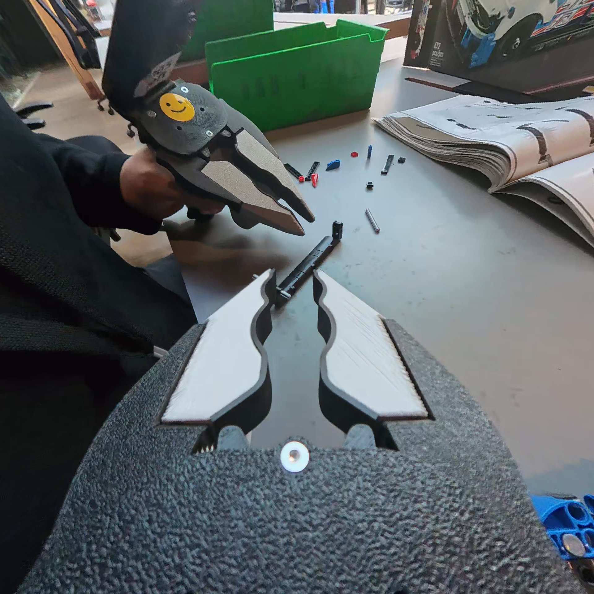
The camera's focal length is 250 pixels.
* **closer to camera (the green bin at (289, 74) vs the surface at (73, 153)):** the surface at (73, 153)
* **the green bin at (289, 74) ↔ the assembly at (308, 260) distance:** 35.4 cm
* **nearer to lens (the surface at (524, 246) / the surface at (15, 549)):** the surface at (15, 549)
